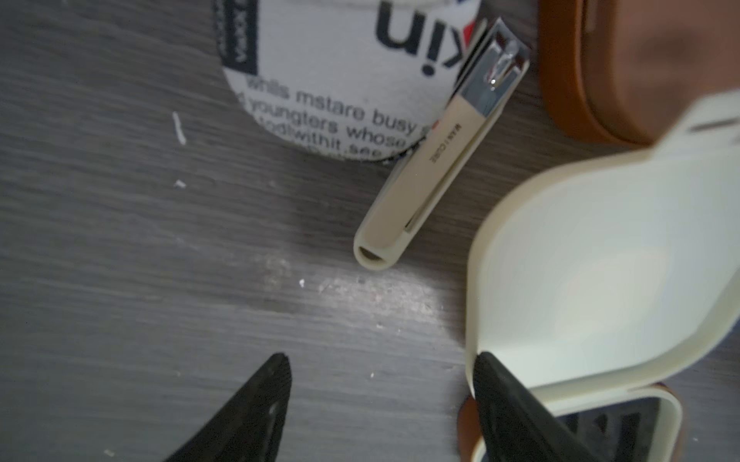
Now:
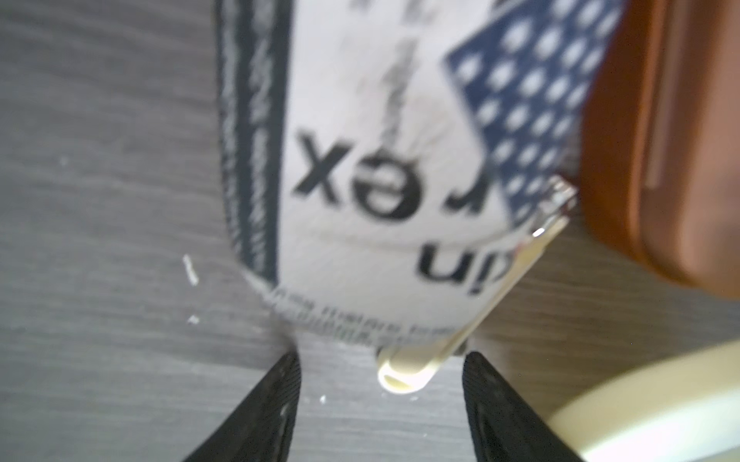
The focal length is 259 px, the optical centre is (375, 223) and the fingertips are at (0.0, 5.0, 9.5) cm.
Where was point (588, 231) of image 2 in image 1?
[549, 116]
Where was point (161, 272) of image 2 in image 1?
[150, 128]
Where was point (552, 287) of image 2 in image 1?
[514, 172]
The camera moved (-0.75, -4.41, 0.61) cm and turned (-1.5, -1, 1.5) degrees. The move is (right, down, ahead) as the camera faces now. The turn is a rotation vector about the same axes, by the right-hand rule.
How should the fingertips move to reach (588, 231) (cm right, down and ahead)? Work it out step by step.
Match in image 1: (549, 116)
Lens distortion: small
With the camera's turn undone = (549, 116) rotated by (1.5, 1, -1.5) degrees = (555, 102)
Parallax in y = 102 − 231 = -129 px
Pixels from centre = 102 − 223 = -121 px
Depth = (focal length × move down − pixels from centre × move ahead) / parallax = (259 × (-4.41) − (-121) × 0.61) / (-129) = (-1142.19 − (-73.81)) / (-129) = -1068.38 / (-129) = 8.3 cm
Right of the camera = (x − centre x) × depth / focal length = (588 − 375) × 8.3 / 259 = 6.8 cm
Down from the camera = (y − centre y) × depth / focal length = (231 − 223) × 8.3 / 259 = 0.3 cm
Offset = (right, down, depth) − fingertips = (6.8, 0.3, 8.3) − (0.0, 5.0, 9.5) = (6.8, -4.7, -1.2) cm
Would the fingertips close on that exact spot? no
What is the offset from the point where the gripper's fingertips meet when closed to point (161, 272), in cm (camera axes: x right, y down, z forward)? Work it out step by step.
Match in image 1: (150, 128)
Lens distortion: small
With the camera's turn undone = (150, 128) rotated by (1.5, 1, -1.5) degrees = (153, 128)
Parallax in y = 128 − 272 = -144 px
Pixels from centre = 128 − 223 = -95 px
Depth = (focal length × move down − pixels from centre × move ahead) / parallax = (259 × (-4.41) − (-95) × 0.61) / (-144) = (-1142.19 − (-57.95)) / (-144) = -1084.24 / (-144) = 7.5 cm
Right of the camera = (x − centre x) × depth / focal length = (161 − 375) × 7.5 / 259 = -6.2 cm
Down from the camera = (y − centre y) × depth / focal length = (272 − 223) × 7.5 / 259 = 1.4 cm
Offset = (right, down, depth) − fingertips = (-6.2, 1.4, 7.5) − (0.0, 5.0, 9.5) = (-6.2, -3.6, -2.0) cm
Would the fingertips close on that exact spot? no
